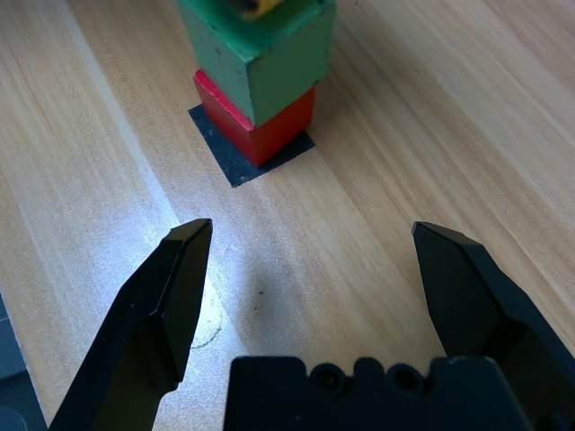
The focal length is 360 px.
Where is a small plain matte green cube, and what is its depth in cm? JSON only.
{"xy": [264, 62], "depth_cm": 11.9}
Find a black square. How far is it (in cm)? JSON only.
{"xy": [238, 170], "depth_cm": 18.7}
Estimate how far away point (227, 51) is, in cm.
11.7
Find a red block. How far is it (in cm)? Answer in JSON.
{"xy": [260, 143], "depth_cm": 16.5}
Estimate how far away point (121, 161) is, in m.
0.190
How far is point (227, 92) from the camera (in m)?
0.145
